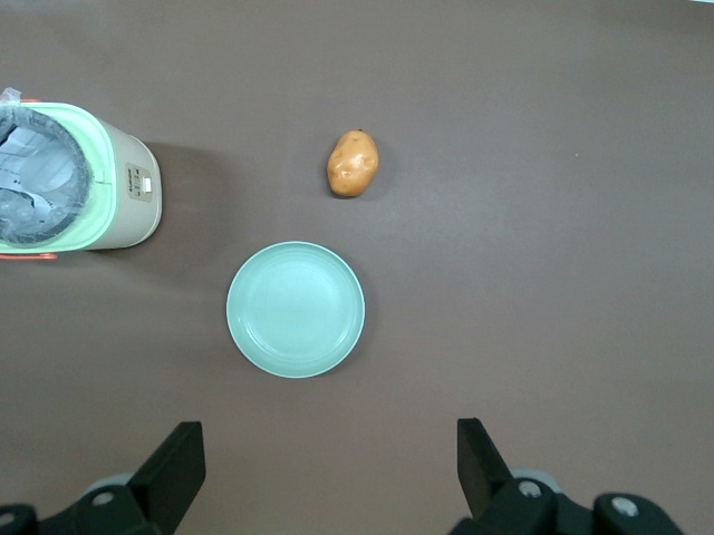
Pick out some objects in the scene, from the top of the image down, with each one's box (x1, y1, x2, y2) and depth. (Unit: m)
white and green appliance: [0, 90, 162, 257], 0.459 m
brown potato: [327, 129, 379, 197], 0.577 m
turquoise plate: [226, 242, 365, 378], 0.635 m

